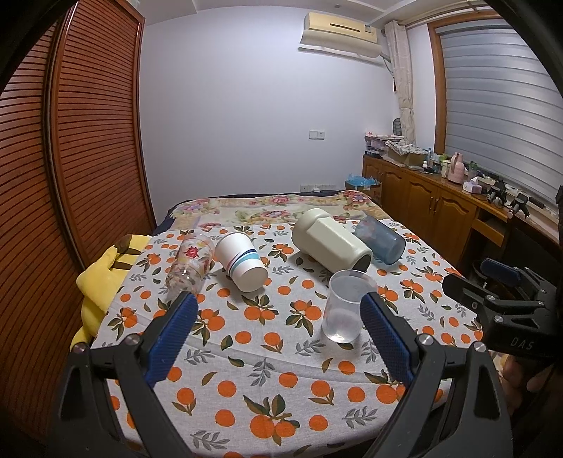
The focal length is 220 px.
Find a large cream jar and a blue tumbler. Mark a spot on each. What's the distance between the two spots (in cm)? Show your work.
Large cream jar: pixel (331, 241), depth ≈ 34.5 cm
Blue tumbler: pixel (380, 240), depth ≈ 38.7 cm
Gap across the image ≈ 11.1 cm
Depth gap = 38.7 - 34.5 = 4.2 cm
Total distance = sqrt(gap across the image^2 + depth gap^2) = sqrt(11.1^2 + 4.2^2) = 11.9 cm
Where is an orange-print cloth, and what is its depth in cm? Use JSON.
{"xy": [267, 352], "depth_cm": 23.3}
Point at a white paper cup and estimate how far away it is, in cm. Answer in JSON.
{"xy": [241, 261], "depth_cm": 31.7}
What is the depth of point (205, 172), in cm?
211.2
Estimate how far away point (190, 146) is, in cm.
195.1
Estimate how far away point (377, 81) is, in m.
1.90
